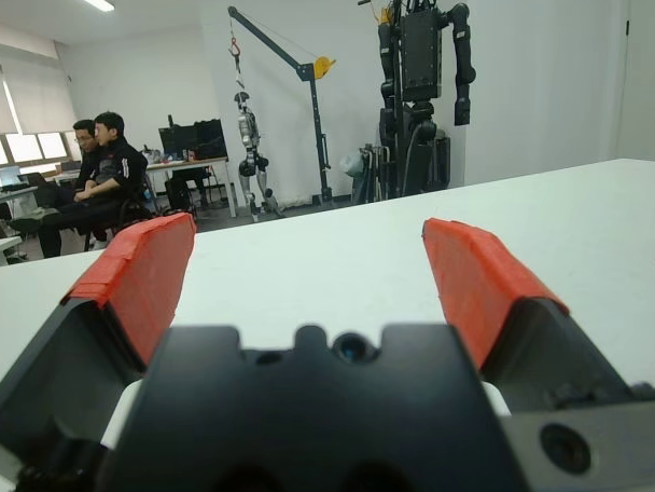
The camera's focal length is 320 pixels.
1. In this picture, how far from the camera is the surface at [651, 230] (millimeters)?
399
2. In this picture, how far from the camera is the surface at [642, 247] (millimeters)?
360
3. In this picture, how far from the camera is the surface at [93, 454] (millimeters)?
59
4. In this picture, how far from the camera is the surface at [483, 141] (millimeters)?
2096
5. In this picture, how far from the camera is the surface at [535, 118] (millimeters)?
2064
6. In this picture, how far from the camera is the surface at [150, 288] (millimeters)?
96
